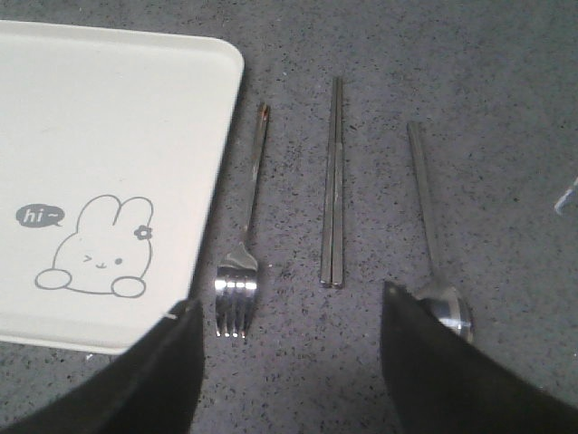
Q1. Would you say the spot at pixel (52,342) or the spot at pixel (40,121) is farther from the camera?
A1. It's the spot at pixel (40,121).

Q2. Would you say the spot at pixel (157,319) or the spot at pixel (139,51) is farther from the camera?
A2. It's the spot at pixel (139,51).

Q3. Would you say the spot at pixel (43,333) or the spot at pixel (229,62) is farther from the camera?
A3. It's the spot at pixel (229,62).

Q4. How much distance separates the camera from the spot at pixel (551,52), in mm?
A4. I'd estimate 391 mm.

